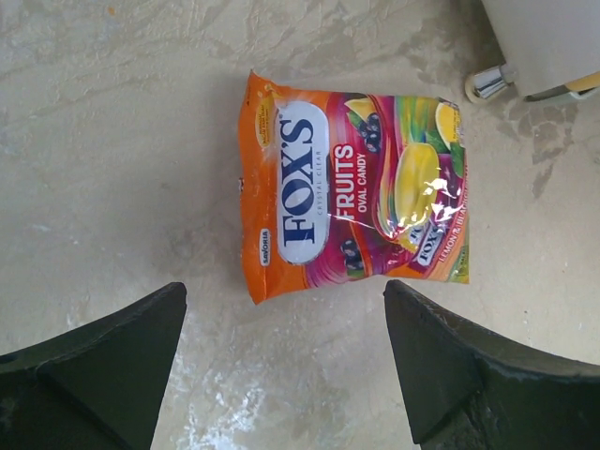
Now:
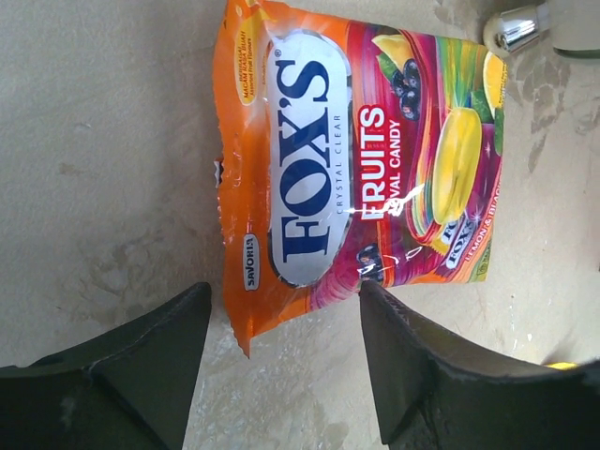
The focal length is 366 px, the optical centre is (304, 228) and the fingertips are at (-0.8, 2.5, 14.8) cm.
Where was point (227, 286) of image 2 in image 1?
[247, 261]
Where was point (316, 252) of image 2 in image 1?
[306, 240]
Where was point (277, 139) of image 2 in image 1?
[280, 167]
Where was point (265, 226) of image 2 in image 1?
[274, 223]
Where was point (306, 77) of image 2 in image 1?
[298, 129]
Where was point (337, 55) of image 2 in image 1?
[319, 114]
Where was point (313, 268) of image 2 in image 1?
[306, 252]
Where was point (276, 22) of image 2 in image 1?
[282, 98]
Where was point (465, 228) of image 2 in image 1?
[432, 233]
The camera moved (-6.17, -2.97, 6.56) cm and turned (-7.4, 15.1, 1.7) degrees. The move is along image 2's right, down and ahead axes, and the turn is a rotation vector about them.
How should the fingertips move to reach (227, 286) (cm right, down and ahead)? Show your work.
In image 1: (247, 261)
Lens distortion: small
With the camera's turn undone = (247, 261) rotated by (7.4, -15.1, -1.7) degrees = (142, 217)
Disparity in x = 142 - 227 = -85 px
Pixels from centre = 142 - 304 = -162 px
Depth = (focal length · move right - pixels from centre · move ahead) / disparity = (366 · (-6.17) - (-162) · 6.56) / (-85) = (-2258.22 - (-1062.72)) / (-85) = -1195.5 / (-85) = 14.1 cm
Right of the camera = (x - centre x) · depth / focal length = (227 - 304) · 14.1 / 366 = -3.0 cm
Down from the camera = (y - centre y) · depth / focal length = (286 - 228) · 14.1 / 366 = 2.2 cm
From the fingertips = (right, down, depth) - fingertips = (-3.0, 2.2, 14.1) - (-0.8, 2.5, 14.8) = (-2.2, -0.3, -0.7) cm
Between the fingers? maybe
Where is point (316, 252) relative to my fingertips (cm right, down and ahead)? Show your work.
In image 1: (306, 240)
Lens distortion: small
With the camera's turn undone = (306, 240) rotated by (7.4, -15.1, -1.7) degrees = (207, 193)
Disparity in x = 207 - 316 = -109 px
Pixels from centre = 207 - 304 = -97 px
Depth = (focal length · move right - pixels from centre · move ahead) / disparity = (366 · (-6.17) - (-97) · 6.56) / (-109) = (-2258.22 - (-636.32)) / (-109) = -1621.9 / (-109) = 14.9 cm
Right of the camera = (x - centre x) · depth / focal length = (316 - 304) · 14.9 / 366 = 0.5 cm
Down from the camera = (y - centre y) · depth / focal length = (252 - 228) · 14.9 / 366 = 1.0 cm
From the fingertips = (right, down, depth) - fingertips = (0.5, 1.0, 14.9) - (-0.8, 2.5, 14.8) = (1.3, -1.5, 0.1) cm
Between the fingers? maybe
